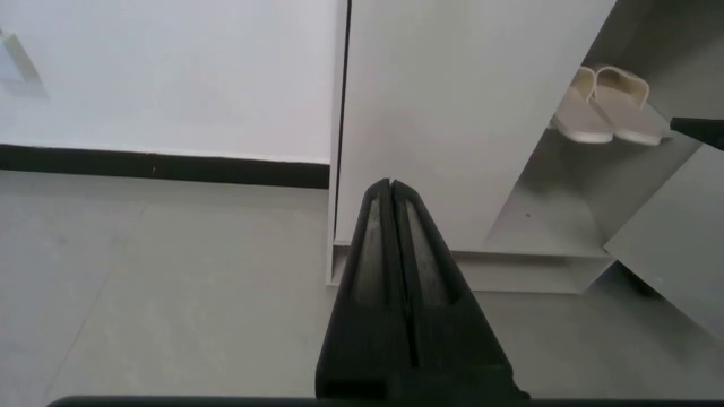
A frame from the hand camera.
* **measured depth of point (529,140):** 17.4 inches.
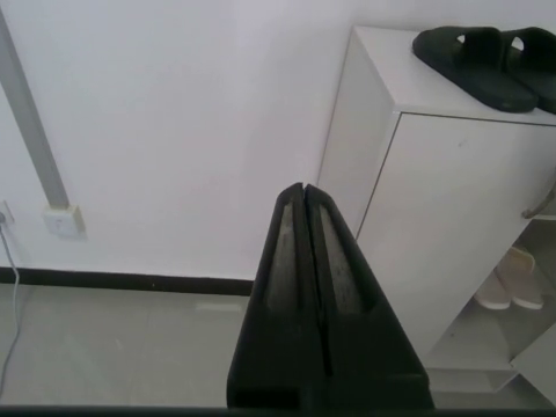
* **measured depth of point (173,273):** 38.8 inches.
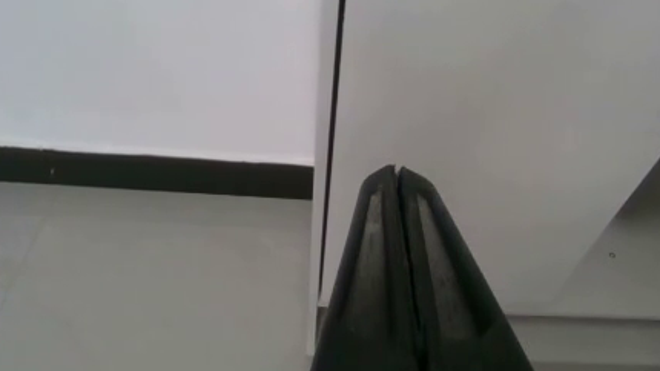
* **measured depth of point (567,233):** 16.0 inches.
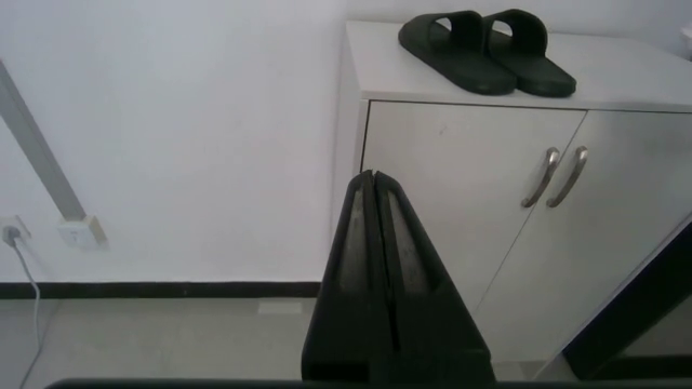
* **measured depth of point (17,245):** 31.4 inches.
